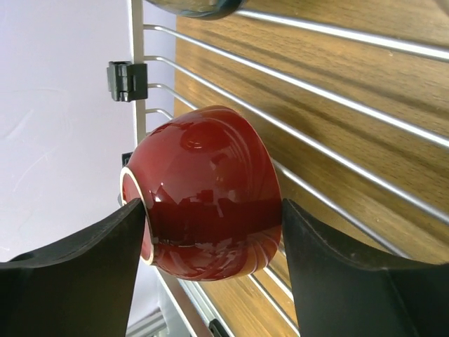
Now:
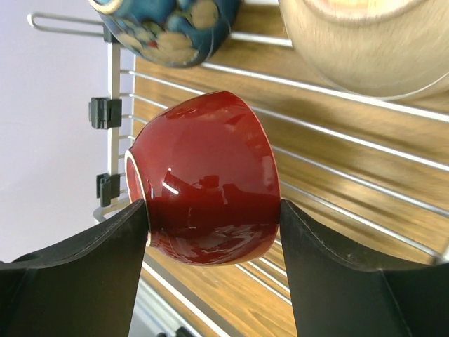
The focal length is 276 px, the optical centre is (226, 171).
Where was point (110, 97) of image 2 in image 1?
[132, 61]
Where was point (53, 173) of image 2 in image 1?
[91, 143]
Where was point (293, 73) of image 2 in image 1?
[392, 23]
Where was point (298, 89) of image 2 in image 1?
[397, 53]
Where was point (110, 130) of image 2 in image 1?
[134, 102]
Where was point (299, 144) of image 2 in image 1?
[385, 146]
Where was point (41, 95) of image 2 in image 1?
[71, 57]
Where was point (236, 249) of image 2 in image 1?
moved
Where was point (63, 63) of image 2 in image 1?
[94, 18]
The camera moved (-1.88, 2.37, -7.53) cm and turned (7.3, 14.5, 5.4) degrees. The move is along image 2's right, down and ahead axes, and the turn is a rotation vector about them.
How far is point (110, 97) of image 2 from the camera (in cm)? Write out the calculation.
Same point in image 1: (132, 61)
Lens distortion: small
Corrected for the turn = (132, 61) rotated by (-7.3, -14.5, -5.4) degrees = (41, 102)
Parallax in x = 41 - 110 = -69 px
Pixels from centre = 41 - 226 = -185 px
Depth = (focal length × move right - pixels from centre × move ahead) / parallax = (276 × (-1.88) - (-185) × (-7.53)) / (-69) = (-518.88 - 1393.05) / (-69) = -1911.93 / (-69) = 27.7 cm
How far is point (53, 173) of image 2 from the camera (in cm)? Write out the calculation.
Same point in image 1: (91, 143)
Lens distortion: small
Corrected for the turn = (91, 143) rotated by (-7.3, -14.5, -5.4) degrees = (-11, 195)
Parallax in x = -11 - 53 = -64 px
Pixels from centre = -11 - 226 = -237 px
Depth = (focal length × move right - pixels from centre × move ahead) / parallax = (276 × (-1.88) - (-237) × (-7.53)) / (-64) = (-518.88 - 1784.61) / (-64) = -2303.49 / (-64) = 36.0 cm
